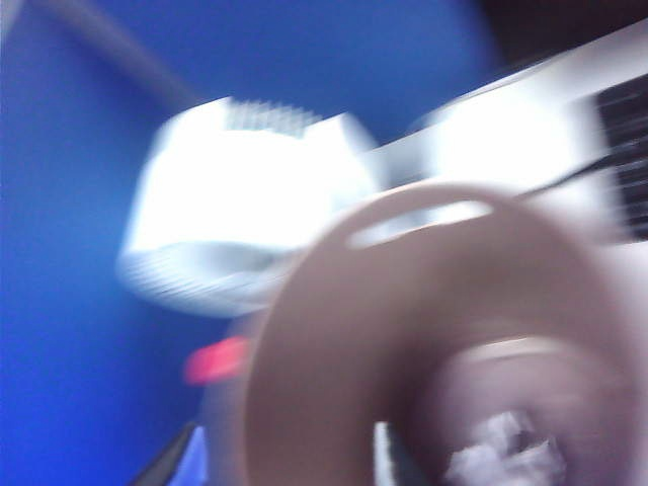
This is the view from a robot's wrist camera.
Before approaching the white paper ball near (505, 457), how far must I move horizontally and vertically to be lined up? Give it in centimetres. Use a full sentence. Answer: For a straight-on approach to the white paper ball near (505, 457), shift the end effector 14.1 centimetres right and 23.7 centimetres down.
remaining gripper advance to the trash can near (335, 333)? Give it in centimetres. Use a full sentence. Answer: In the gripper's forward direction, the gap from the tips to the trash can near (335, 333) measures 17.8 centimetres.
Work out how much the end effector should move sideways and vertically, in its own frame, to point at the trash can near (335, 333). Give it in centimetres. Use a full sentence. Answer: The alignment correction needed for the trash can near (335, 333) in gripper coordinates is 1.0 centimetres right and 12.4 centimetres down.
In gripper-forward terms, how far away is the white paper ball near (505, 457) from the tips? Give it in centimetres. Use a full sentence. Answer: To be level with the white paper ball near (505, 457), the gripper must still advance 16.9 centimetres.
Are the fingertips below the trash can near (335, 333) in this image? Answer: Yes.
